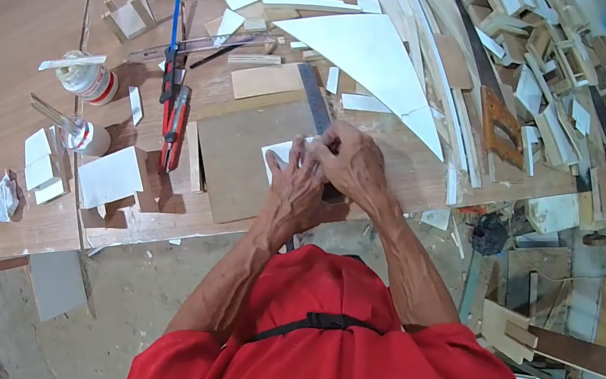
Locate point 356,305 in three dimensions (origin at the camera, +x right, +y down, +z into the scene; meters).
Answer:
(0.080, 0.161, 0.416)

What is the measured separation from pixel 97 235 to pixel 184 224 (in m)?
0.189

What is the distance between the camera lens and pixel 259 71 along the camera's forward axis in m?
0.544

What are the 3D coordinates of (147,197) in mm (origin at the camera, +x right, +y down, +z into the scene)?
(-280, 11, 513)

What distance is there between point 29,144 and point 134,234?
328mm

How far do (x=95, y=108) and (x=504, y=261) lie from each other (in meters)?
1.872

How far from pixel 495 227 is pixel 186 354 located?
5.110 ft

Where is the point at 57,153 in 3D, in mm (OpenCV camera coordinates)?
(-511, -93, 503)

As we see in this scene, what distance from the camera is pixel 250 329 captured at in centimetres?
37.9

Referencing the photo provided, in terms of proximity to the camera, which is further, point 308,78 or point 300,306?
point 308,78

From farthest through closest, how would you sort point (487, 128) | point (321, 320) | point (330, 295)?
point (487, 128), point (330, 295), point (321, 320)

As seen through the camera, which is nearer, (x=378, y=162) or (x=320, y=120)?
(x=378, y=162)

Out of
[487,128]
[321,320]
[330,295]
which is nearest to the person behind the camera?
[321,320]

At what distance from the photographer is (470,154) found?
566mm

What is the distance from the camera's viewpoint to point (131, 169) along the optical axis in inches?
18.38

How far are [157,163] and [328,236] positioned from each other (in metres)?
0.920

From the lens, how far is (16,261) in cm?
69.4

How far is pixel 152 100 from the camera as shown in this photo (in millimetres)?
532

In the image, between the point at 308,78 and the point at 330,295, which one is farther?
the point at 308,78

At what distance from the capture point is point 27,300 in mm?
1138

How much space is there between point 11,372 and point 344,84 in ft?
7.639

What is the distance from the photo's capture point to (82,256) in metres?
1.182

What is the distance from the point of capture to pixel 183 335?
30.5cm
